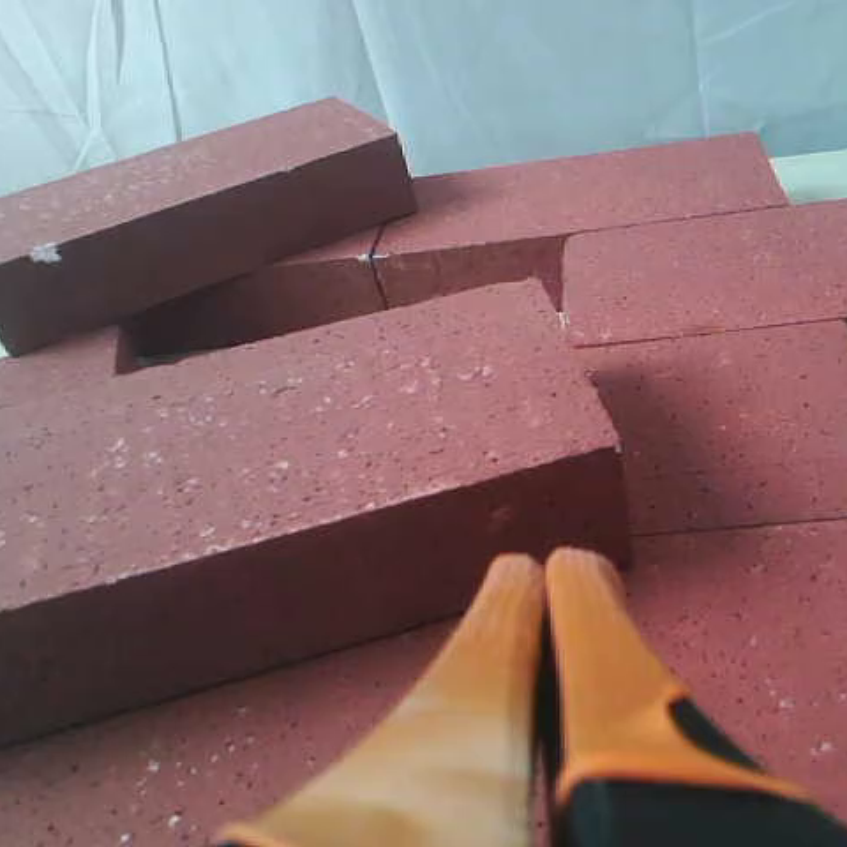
Is the pointing axis of your fingers within 5 centimetres of the tilted brick?
A) Yes
B) No
B
Side of the bricks with respect to the end effector: left or right?
A) right
B) left
A
What distance is the bricks from the camera at?
A) 20.9 centimetres
B) 13.2 centimetres
C) 33.1 centimetres
C
